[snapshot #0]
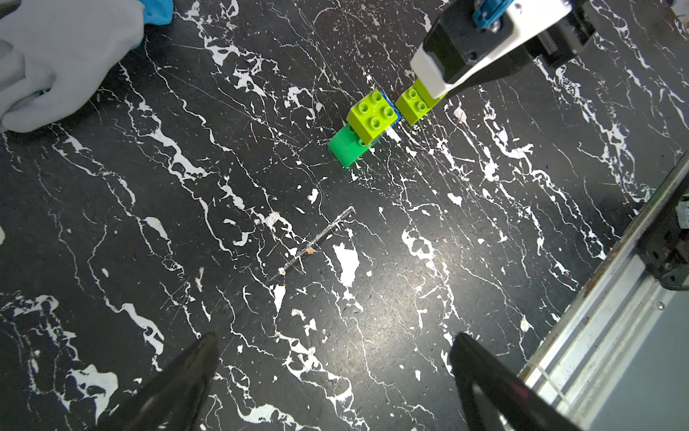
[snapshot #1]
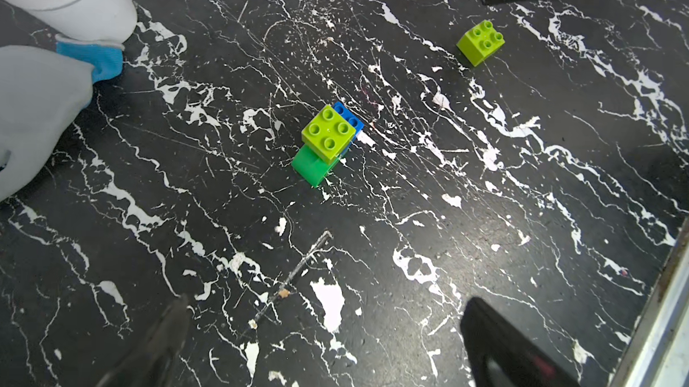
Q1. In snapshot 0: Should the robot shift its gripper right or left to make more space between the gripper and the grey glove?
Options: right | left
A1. right

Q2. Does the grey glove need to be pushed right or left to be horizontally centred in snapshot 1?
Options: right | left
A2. right

